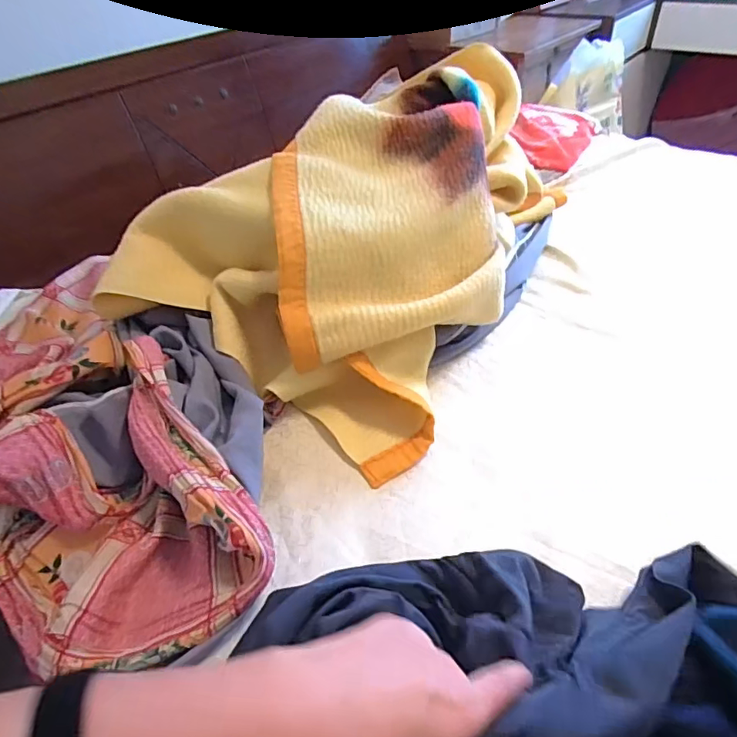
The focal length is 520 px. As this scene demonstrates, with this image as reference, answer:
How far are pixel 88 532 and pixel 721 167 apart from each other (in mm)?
1312

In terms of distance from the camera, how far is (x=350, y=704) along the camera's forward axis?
0.257 metres

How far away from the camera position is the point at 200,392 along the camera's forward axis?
0.612m

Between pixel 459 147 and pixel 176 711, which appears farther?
pixel 459 147

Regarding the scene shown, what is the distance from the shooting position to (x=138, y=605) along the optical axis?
0.490 metres

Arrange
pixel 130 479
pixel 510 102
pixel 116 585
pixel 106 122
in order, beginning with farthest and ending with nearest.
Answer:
pixel 106 122 → pixel 510 102 → pixel 130 479 → pixel 116 585

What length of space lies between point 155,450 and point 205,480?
6.2 cm

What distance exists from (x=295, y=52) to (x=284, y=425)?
976 mm

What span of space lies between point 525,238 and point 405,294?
0.379m

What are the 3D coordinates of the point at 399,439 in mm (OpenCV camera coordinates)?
(38, 86, 636)

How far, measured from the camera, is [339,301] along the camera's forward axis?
0.648m

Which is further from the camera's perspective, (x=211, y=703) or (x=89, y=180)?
(x=89, y=180)

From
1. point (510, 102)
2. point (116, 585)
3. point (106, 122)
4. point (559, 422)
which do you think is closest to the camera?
point (116, 585)

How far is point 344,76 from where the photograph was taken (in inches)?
51.88

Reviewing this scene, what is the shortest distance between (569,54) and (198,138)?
109.7cm

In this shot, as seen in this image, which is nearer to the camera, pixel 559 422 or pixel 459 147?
pixel 559 422

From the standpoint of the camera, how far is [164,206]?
0.694 meters

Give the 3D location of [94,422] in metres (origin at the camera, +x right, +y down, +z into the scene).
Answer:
(-0.306, 0.060, 0.585)

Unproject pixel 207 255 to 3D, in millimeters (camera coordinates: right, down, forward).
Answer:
(-225, -158, 733)

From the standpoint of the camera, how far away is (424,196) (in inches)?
27.08

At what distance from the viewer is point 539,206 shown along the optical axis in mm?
1001

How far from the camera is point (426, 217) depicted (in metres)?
0.673

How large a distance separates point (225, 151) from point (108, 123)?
25.7 cm
